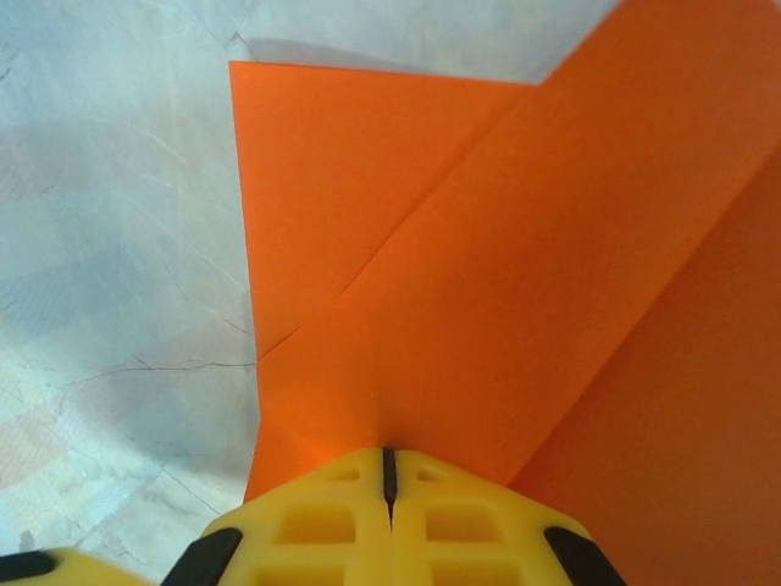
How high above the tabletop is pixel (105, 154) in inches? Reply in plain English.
Relative to the tabletop, the height of pixel (105, 154) is 0.0 inches.

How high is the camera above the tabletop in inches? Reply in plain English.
The camera is 2.5 inches above the tabletop.

